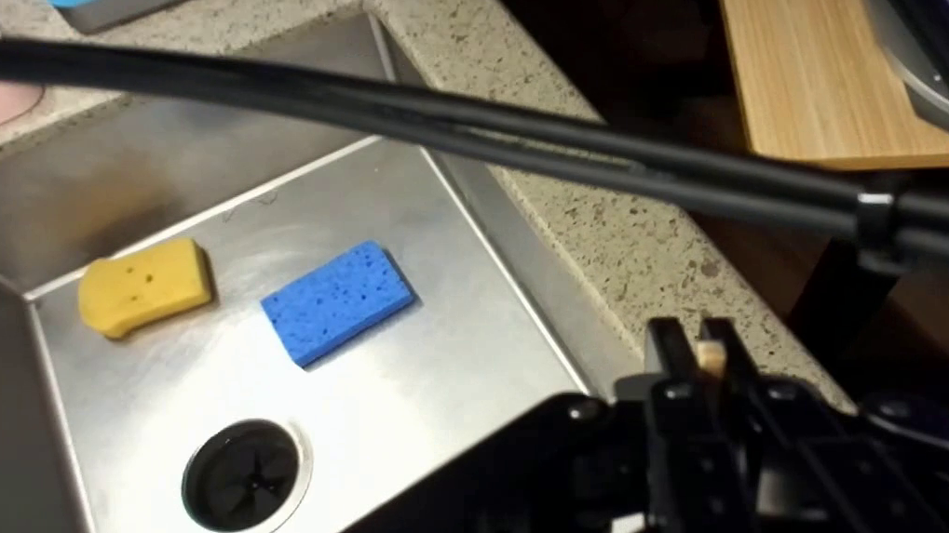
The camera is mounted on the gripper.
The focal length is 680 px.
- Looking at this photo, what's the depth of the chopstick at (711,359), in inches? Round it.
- 6 in.
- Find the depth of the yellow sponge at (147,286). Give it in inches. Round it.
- 23 in.
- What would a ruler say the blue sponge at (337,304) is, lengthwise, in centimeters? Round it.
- 11 cm.
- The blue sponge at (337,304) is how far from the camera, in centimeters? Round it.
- 58 cm.
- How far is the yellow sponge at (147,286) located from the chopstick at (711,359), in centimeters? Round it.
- 59 cm.
